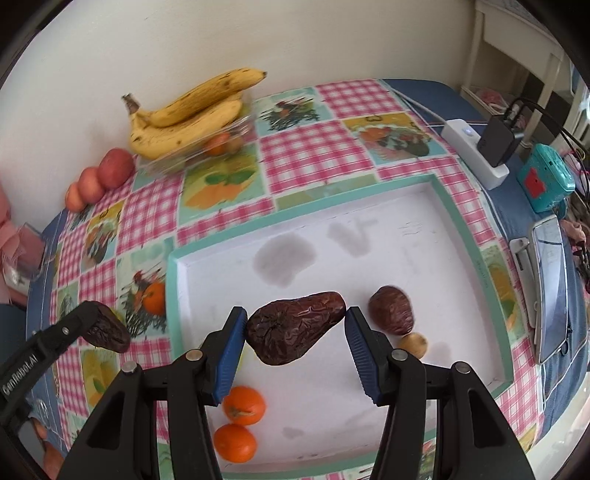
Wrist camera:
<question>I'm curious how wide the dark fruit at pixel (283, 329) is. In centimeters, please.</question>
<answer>I'd estimate 2.8 centimeters.</answer>
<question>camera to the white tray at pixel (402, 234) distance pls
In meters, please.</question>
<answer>About 0.201 meters from the camera.</answer>
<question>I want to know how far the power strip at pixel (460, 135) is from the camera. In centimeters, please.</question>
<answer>That's 21.5 centimeters.</answer>
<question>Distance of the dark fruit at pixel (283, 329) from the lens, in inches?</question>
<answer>Looks like 3.9 inches.</answer>
